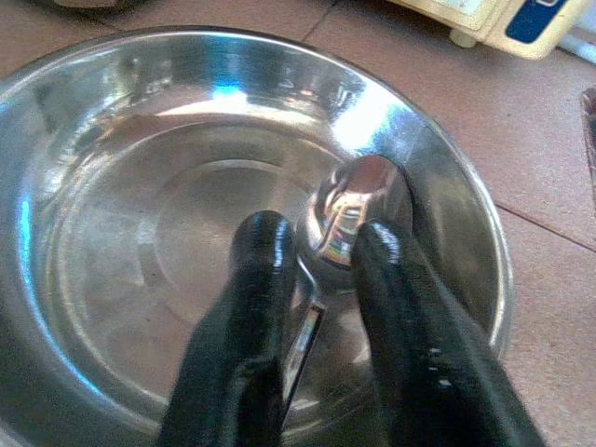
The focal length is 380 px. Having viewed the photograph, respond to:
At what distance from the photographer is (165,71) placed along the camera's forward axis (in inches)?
5.92

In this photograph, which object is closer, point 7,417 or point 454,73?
point 7,417

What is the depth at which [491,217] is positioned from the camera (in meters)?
0.132

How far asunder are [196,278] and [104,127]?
71 mm

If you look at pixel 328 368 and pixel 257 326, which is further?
pixel 328 368

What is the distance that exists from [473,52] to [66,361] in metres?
0.290

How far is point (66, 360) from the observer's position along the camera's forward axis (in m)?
0.107

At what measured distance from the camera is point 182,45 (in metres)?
0.147

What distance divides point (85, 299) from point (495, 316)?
127mm

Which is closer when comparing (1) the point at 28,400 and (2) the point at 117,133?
(1) the point at 28,400

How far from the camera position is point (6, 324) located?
0.350ft

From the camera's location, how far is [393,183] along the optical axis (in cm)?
14.0

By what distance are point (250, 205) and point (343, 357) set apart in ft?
0.224

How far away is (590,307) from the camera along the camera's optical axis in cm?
16.7

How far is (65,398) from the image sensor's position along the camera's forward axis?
0.328 ft

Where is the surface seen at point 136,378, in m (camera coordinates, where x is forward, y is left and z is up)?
(0.108, 0.048, -0.045)

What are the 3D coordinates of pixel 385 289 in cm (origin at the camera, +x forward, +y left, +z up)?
(7.4, -1.7, -1.3)

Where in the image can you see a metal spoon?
[354, 209]
